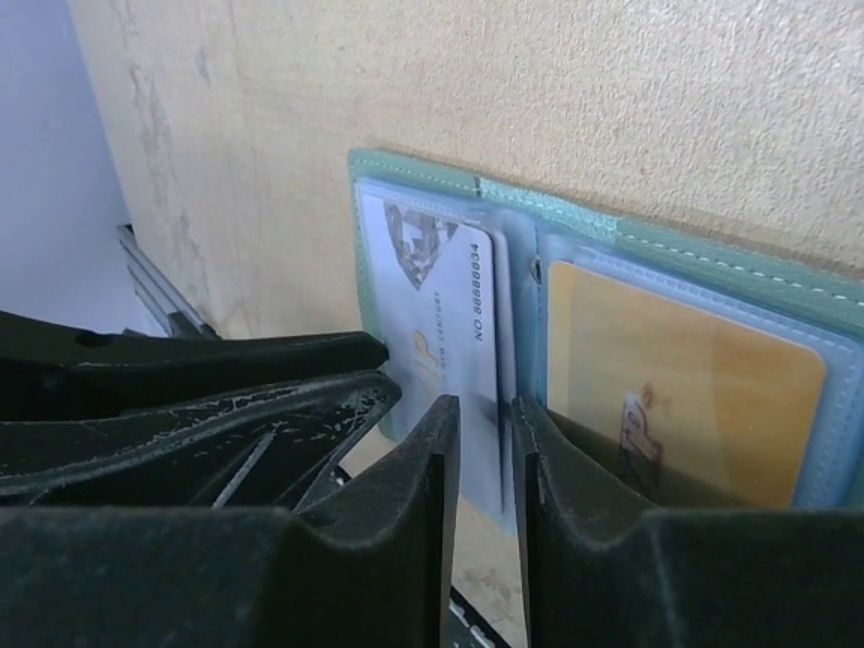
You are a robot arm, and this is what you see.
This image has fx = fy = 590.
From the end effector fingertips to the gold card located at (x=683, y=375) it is 5.7 centimeters.
